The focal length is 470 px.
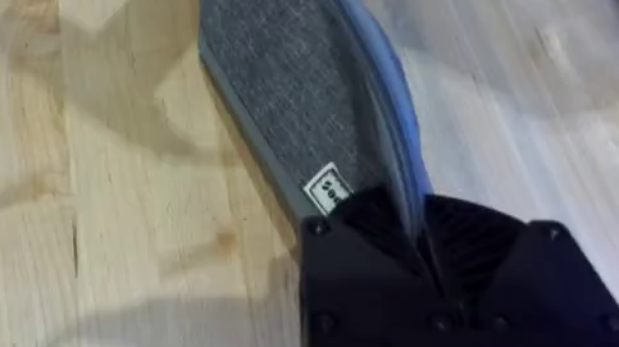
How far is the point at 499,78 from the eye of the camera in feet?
1.098

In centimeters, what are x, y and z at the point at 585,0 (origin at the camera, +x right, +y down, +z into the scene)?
(21.4, -13.5, 37.0)

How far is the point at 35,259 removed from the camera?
260mm

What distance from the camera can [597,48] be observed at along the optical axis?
0.353 meters

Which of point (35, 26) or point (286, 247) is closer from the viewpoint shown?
point (286, 247)

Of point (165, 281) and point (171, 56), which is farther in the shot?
point (171, 56)

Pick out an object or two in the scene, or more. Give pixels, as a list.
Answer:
- bag [297, 87]

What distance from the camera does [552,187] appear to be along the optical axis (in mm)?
307

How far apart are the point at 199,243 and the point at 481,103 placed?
21.1 centimetres

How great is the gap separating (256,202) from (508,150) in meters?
0.170

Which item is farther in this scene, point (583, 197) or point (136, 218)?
point (583, 197)

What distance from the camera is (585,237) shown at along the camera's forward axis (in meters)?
0.296

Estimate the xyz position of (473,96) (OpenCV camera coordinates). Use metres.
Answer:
(0.113, -0.053, 0.327)

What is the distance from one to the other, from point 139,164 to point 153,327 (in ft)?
0.320

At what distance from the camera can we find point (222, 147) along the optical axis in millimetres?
296

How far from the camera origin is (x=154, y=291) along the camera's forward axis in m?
0.260

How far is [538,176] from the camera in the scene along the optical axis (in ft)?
1.015

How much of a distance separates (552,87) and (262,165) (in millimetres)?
217
